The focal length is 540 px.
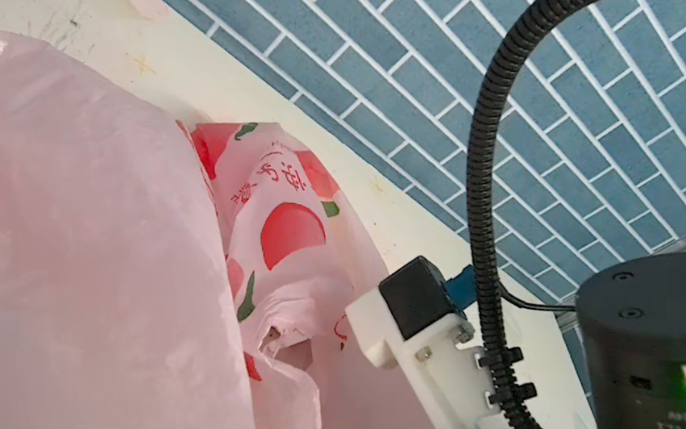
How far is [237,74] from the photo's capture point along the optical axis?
577mm

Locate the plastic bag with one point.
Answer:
(60, 290)

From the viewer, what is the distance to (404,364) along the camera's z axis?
22.6cm

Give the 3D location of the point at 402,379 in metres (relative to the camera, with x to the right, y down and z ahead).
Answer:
(0.024, 0.066, 0.231)

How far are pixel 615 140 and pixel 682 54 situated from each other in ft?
0.41

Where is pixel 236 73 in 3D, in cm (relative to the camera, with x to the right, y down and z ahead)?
(-11.7, -13.9, 57.7)

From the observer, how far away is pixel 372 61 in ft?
2.12

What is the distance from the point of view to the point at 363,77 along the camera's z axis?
0.66m

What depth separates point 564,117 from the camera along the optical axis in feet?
2.36

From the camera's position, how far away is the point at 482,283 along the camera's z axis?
191 millimetres

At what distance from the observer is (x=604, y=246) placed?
91.5 cm

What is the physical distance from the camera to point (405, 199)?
742mm
